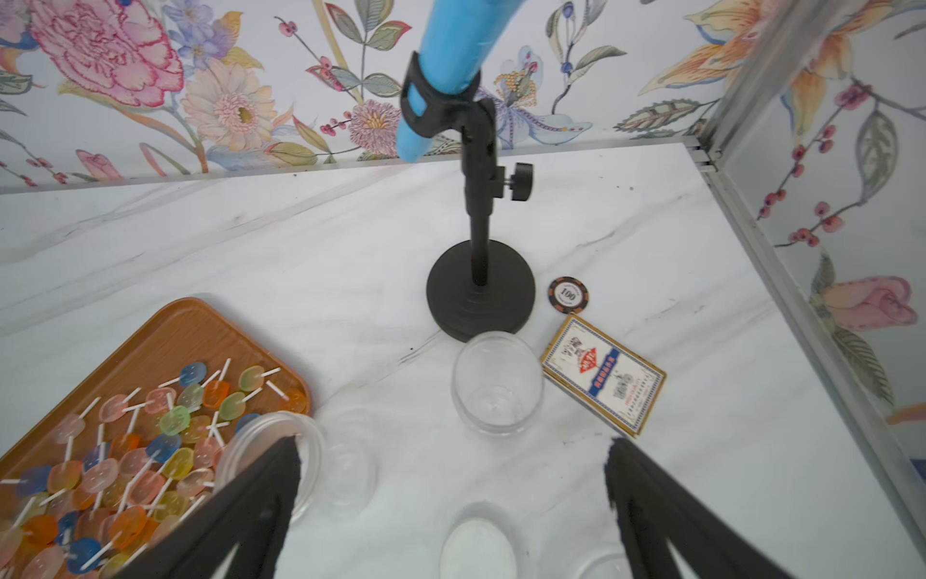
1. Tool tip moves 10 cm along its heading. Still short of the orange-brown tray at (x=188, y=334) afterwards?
yes
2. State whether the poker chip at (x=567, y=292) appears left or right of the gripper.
right
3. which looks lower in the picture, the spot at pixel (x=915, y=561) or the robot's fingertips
the spot at pixel (x=915, y=561)
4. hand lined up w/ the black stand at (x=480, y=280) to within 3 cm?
no
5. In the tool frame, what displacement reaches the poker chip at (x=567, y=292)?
right 11.5 cm, down 7.2 cm, forward 22.7 cm
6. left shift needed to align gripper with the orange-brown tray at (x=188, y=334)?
yes
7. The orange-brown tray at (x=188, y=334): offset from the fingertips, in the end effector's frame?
left 28.0 cm, down 11.4 cm, forward 21.4 cm
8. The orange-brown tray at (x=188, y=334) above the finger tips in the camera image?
yes
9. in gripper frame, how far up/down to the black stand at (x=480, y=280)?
down 5.3 cm
